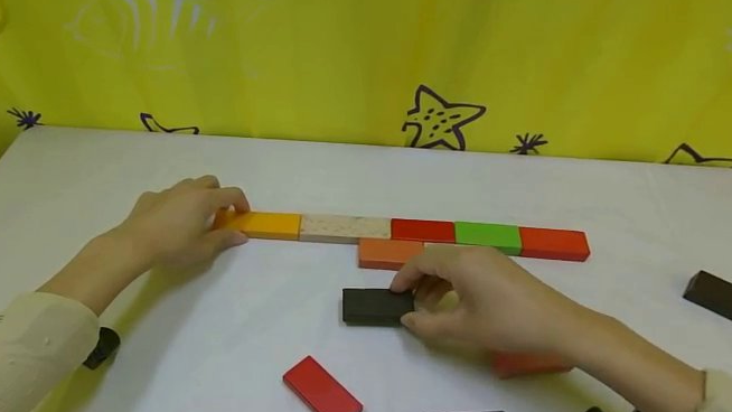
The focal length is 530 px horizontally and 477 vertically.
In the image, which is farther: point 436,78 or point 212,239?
point 436,78

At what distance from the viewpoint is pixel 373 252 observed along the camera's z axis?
0.510 meters

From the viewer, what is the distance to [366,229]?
1.730 feet

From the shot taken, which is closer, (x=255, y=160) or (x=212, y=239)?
(x=212, y=239)

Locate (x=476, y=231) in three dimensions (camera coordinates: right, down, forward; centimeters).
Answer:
(10.4, 2.7, 53.2)

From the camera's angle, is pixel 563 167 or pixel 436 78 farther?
pixel 563 167

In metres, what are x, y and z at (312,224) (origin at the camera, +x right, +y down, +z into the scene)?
(-0.054, 0.020, 0.528)

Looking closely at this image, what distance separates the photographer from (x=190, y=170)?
57.2 cm

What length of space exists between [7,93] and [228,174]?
0.294 meters

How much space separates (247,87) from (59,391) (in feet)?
1.239

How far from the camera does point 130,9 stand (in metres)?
0.480

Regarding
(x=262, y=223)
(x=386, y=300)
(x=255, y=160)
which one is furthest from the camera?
(x=255, y=160)

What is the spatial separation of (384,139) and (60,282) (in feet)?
1.285

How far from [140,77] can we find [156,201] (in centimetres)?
20.0

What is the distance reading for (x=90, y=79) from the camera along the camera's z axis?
56.2 cm

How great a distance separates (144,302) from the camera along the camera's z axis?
0.456 metres

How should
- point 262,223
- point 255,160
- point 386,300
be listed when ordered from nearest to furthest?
point 386,300
point 262,223
point 255,160

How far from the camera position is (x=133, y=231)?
1.299 feet

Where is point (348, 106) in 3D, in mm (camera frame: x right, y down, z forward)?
(-21, -123, 593)

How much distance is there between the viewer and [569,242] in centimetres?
52.5

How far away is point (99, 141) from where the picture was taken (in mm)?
597

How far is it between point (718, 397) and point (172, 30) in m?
0.523

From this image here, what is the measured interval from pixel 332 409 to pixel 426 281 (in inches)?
5.59
